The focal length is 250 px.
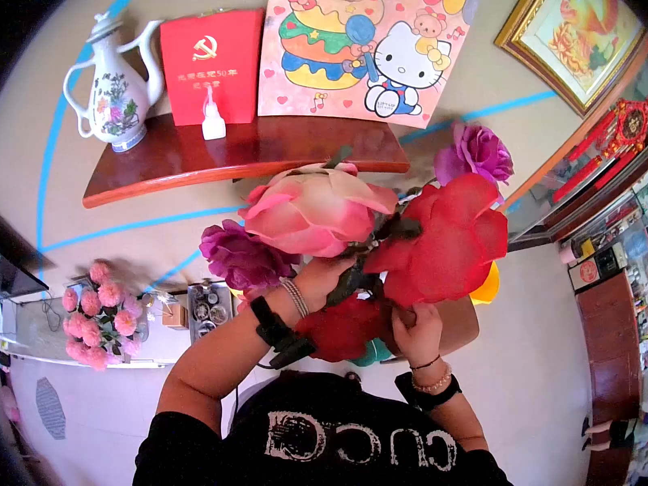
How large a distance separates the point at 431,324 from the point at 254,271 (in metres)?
0.305

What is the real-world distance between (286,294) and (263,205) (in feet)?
0.387

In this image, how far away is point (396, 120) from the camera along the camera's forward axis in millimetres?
399

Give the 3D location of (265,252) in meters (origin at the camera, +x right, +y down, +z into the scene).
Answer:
(-0.101, 0.016, 0.418)

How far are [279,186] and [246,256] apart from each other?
0.172 m

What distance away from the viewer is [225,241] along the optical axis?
1.325ft

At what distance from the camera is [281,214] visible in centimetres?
26.6

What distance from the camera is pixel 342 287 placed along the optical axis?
37.6 cm

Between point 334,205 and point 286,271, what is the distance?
22.8 centimetres

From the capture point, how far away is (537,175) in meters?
0.739

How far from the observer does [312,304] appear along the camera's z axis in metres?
0.330

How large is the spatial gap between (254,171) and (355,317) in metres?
0.302

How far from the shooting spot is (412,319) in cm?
33.2

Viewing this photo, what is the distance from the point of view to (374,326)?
44.5 centimetres

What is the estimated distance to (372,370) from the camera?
1.287m

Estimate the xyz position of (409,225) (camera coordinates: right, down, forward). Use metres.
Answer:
(0.116, -0.025, 0.328)

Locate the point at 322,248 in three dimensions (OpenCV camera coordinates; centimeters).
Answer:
(-0.1, 0.7, 28.6)
